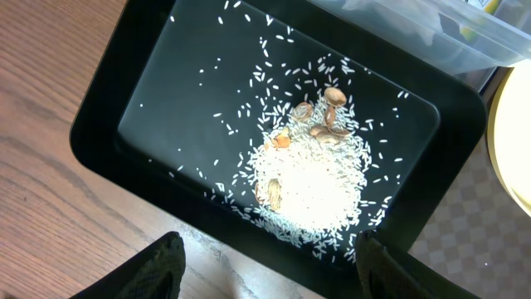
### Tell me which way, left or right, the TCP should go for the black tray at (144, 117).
It's left for the black tray at (144, 117).

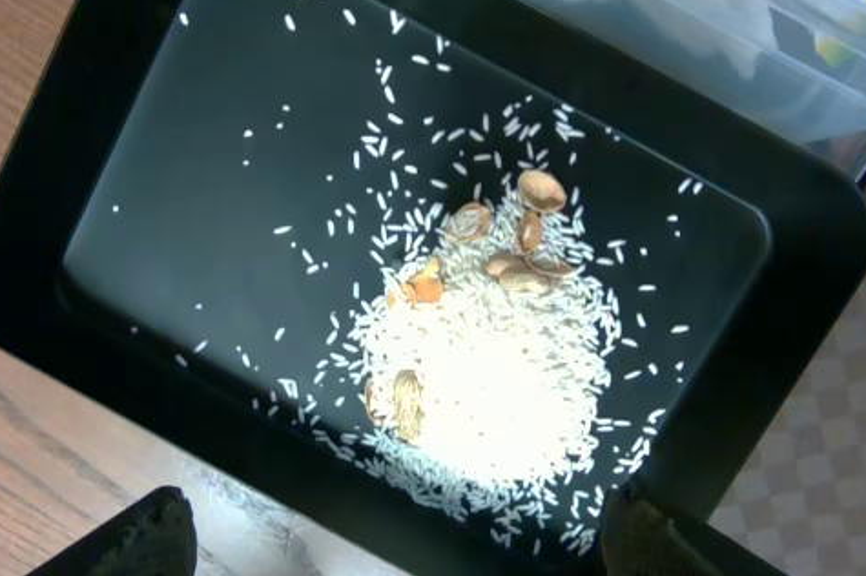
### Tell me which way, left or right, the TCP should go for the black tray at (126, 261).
It's left for the black tray at (126, 261).

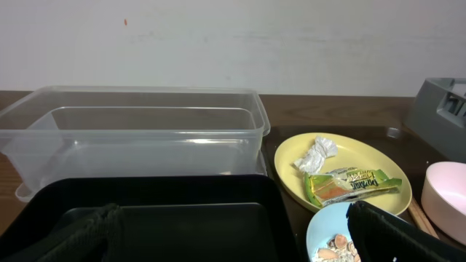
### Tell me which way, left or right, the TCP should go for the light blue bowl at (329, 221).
It's right for the light blue bowl at (329, 221).

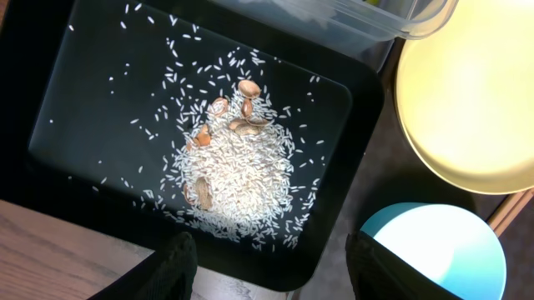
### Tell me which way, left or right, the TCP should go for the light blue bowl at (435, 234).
It's right for the light blue bowl at (435, 234).

